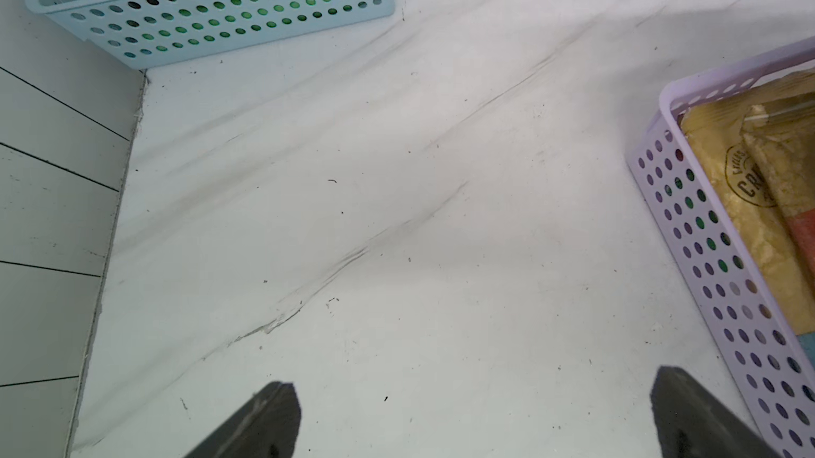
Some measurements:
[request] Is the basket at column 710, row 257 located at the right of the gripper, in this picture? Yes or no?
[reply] Yes
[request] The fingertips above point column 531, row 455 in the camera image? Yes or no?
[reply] Yes
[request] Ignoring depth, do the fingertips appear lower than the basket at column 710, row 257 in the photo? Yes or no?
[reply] Yes
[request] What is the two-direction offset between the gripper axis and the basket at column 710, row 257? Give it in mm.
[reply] Right 179 mm; down 60 mm
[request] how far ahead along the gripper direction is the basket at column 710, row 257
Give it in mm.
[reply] 136 mm
